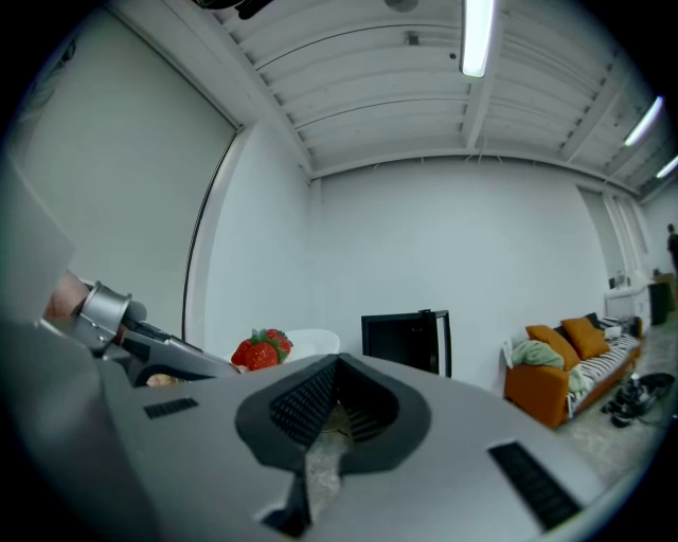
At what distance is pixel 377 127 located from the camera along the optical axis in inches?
54.55

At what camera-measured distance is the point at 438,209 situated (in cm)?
145.9

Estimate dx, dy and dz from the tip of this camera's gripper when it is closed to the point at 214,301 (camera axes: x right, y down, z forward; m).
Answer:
(-0.616, 0.092, 0.559)

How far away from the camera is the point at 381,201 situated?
1.64m

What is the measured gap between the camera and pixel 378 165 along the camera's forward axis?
1.77 m

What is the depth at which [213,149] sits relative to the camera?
0.86 metres

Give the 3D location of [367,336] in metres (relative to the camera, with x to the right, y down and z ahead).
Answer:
(0.144, 0.351, 0.833)

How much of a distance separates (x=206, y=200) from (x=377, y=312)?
159.7cm

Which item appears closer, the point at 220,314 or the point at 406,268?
the point at 220,314

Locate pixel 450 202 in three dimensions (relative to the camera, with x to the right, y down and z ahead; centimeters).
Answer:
(117.3, -73.8, 143.3)

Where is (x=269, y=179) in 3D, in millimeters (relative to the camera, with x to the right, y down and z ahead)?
(-580, -756, 1140)

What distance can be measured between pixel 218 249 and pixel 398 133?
2.08 metres

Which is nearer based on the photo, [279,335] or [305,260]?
[279,335]

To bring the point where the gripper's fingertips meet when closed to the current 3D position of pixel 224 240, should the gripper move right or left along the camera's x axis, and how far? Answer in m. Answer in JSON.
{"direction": "left", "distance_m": 0.624}

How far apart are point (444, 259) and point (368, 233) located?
78.6 cm

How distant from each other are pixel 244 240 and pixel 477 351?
201.2 centimetres

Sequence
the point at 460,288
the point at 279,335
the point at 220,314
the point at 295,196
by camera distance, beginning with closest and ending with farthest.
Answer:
the point at 279,335 < the point at 220,314 < the point at 460,288 < the point at 295,196

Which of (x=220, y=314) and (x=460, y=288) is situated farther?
(x=460, y=288)

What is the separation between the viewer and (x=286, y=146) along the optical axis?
1382 mm

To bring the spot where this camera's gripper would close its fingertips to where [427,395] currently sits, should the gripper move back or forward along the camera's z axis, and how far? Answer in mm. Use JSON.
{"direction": "back", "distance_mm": 53}

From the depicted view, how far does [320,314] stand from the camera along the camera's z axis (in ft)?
5.01

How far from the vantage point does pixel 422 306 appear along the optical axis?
1.31m

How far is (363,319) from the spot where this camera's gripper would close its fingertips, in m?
0.79

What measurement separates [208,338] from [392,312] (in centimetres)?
133.7

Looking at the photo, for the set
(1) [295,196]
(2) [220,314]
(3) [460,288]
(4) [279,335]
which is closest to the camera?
(4) [279,335]

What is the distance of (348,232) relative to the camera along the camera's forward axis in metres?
1.66

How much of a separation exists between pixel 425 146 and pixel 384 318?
1.97m
